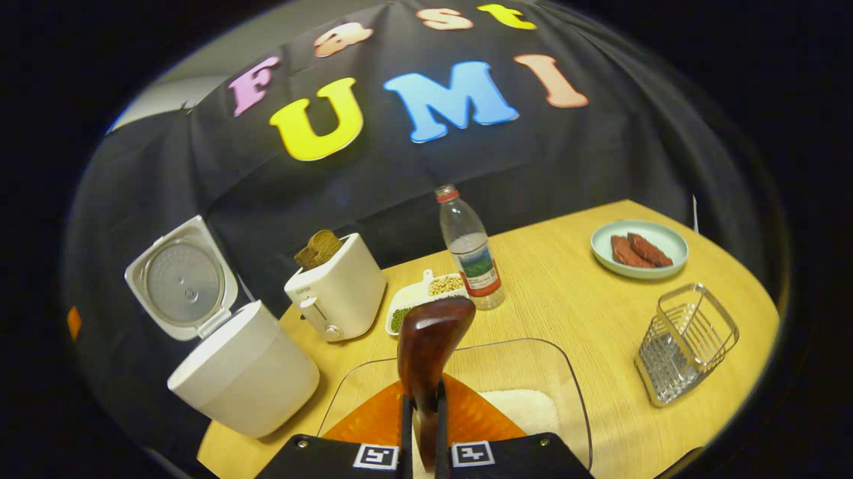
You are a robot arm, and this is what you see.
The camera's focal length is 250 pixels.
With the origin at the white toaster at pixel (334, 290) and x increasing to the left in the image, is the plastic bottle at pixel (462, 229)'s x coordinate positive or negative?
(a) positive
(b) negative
(b)
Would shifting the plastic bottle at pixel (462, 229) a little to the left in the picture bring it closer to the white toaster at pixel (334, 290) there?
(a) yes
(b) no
(a)
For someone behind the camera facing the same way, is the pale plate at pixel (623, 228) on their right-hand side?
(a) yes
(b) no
(a)
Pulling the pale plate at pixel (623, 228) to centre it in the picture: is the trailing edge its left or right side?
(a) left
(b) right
(b)
